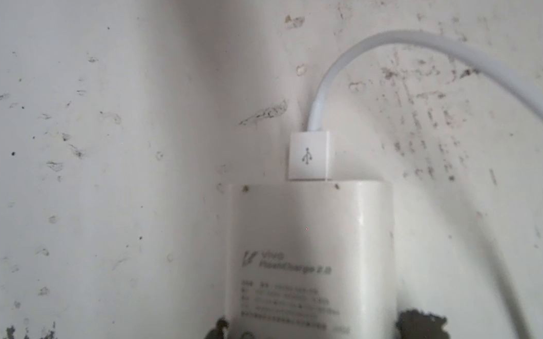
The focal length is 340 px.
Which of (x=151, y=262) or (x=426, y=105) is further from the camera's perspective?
(x=151, y=262)

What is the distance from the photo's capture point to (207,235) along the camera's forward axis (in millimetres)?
115

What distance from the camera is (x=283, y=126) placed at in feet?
0.341

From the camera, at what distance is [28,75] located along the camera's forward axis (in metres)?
0.179

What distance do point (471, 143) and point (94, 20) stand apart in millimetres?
156

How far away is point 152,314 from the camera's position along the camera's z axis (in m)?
0.125

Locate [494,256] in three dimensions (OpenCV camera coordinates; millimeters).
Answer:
(50, 18, 74)

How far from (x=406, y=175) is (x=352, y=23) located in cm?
4.3

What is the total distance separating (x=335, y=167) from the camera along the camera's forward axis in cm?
9.5

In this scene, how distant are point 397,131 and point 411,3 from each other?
0.106 feet

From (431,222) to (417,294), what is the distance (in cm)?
1.7

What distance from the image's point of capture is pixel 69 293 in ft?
0.489

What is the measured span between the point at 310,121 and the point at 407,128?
0.027 meters

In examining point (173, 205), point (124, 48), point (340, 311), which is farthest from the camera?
point (124, 48)

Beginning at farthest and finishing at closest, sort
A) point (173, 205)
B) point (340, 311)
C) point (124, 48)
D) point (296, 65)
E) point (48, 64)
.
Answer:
point (48, 64) → point (124, 48) → point (173, 205) → point (296, 65) → point (340, 311)

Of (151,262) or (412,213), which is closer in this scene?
(412,213)

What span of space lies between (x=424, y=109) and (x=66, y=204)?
144mm

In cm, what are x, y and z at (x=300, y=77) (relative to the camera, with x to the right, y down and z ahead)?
(0.9, -2.6, 10.2)

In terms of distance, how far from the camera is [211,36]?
0.121 metres

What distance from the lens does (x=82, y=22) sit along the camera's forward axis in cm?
16.0

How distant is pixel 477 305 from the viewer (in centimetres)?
7.5

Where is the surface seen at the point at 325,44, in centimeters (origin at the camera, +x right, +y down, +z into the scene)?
(1.6, -3.4, 9.8)

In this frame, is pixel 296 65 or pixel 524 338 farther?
pixel 296 65
